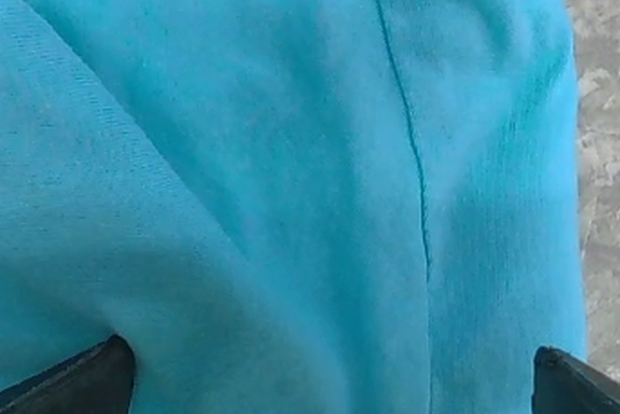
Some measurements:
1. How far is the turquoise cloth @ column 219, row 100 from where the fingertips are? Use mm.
57
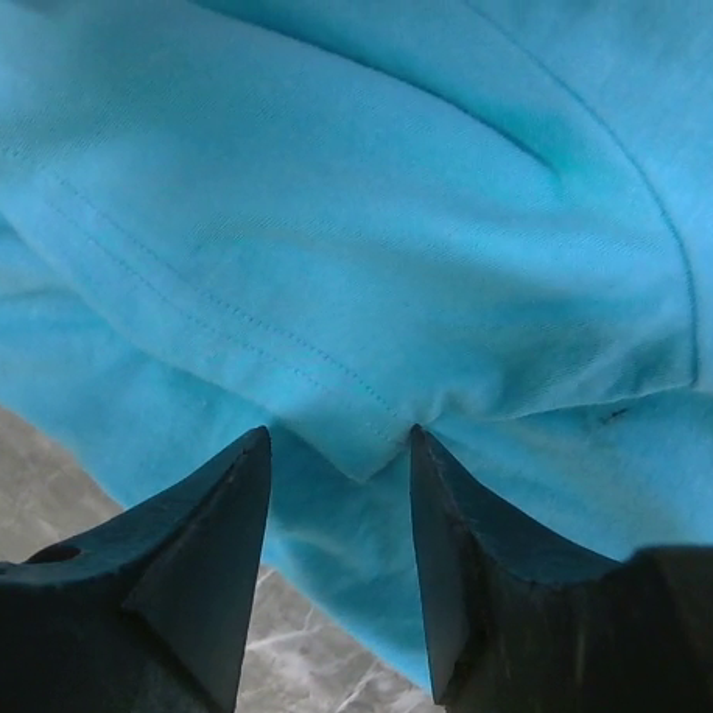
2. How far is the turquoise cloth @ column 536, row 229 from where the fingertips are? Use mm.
69
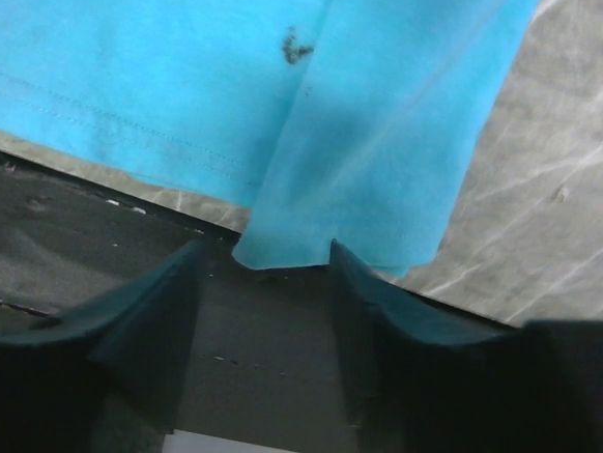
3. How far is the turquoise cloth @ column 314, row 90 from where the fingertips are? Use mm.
63
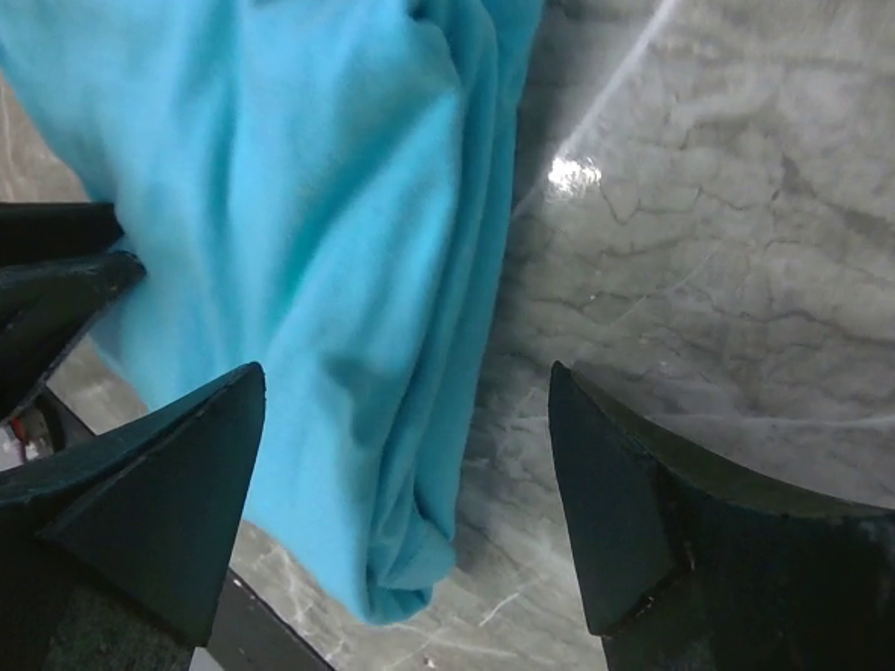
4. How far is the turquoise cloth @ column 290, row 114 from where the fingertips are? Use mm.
68
